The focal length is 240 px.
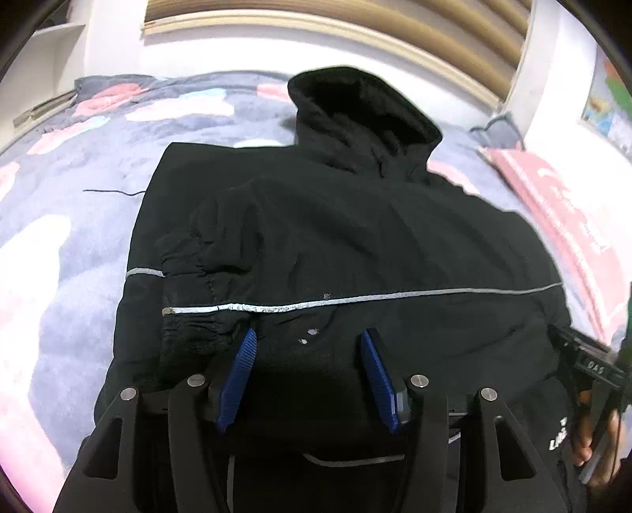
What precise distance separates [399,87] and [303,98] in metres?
0.584

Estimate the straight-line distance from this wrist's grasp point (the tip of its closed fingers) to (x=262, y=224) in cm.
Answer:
6.6

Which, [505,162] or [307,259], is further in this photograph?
[505,162]

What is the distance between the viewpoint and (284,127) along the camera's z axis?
36.8cm

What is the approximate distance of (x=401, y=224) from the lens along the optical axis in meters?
0.154

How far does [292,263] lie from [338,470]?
0.106 m

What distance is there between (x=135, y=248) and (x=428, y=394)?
0.166m

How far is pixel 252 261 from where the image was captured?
124 mm

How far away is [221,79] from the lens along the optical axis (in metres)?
0.515

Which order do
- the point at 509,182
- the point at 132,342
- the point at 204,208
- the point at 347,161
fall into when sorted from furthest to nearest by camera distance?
the point at 509,182, the point at 347,161, the point at 204,208, the point at 132,342

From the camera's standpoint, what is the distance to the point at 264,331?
113mm

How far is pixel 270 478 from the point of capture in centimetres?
7.5

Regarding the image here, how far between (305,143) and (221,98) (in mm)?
328

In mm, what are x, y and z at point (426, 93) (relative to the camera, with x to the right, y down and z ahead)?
(414, -637, 637)

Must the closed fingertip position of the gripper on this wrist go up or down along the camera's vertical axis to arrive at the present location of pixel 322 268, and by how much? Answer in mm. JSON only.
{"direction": "up", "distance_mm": 35}

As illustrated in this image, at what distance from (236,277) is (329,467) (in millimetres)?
102

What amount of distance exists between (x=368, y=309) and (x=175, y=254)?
10.9 cm

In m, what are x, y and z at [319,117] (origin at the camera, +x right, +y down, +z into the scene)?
(0.012, -0.226, 0.310)

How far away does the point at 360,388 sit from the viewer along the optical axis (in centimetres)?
10.1

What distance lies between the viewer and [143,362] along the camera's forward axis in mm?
91

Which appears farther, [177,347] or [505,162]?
[505,162]

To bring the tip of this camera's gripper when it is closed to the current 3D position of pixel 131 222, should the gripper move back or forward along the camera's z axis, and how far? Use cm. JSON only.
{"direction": "forward", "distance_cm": 3.2}

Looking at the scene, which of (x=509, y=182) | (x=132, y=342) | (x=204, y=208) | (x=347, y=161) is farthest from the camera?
(x=509, y=182)

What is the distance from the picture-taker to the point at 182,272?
115 millimetres

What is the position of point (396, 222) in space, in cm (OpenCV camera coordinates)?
(5.6, -3.2, 15.4)

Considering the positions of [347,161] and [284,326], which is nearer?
[284,326]

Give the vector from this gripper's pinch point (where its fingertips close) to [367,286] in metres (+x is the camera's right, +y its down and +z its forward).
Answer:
(0.032, -0.026, 0.004)
